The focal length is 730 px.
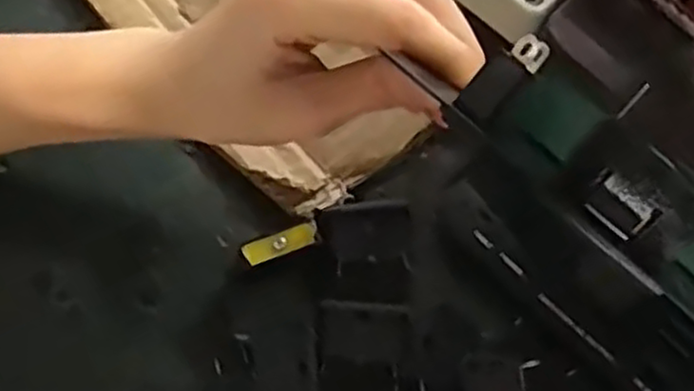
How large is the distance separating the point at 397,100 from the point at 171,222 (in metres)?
0.130

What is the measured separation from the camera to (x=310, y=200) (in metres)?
0.307

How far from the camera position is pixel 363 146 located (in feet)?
1.048

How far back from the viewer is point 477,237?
304 mm

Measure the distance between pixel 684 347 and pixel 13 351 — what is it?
0.873ft

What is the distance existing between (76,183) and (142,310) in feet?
0.215

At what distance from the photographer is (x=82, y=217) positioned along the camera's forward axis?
311 millimetres

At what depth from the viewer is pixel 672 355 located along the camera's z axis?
0.285m

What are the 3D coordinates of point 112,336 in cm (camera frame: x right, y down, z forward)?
(-9.5, 5.7, 29.1)

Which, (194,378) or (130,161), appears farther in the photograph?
(130,161)

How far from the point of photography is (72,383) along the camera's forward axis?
0.282m

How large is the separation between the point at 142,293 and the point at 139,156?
62 mm

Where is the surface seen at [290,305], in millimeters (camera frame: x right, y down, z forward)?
(-22, 44, 286)

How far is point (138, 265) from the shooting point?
30.4cm

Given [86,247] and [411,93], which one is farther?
[86,247]

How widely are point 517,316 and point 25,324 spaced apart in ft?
0.653

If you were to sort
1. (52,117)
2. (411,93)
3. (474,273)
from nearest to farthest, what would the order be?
1. (411,93)
2. (52,117)
3. (474,273)

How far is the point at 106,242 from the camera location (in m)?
0.307

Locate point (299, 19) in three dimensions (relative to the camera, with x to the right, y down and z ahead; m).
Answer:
(-0.014, -0.051, 0.213)

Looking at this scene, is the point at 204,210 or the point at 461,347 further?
the point at 204,210

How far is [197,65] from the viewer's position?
238 millimetres

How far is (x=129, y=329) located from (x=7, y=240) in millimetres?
66

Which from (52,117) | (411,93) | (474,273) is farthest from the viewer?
(474,273)
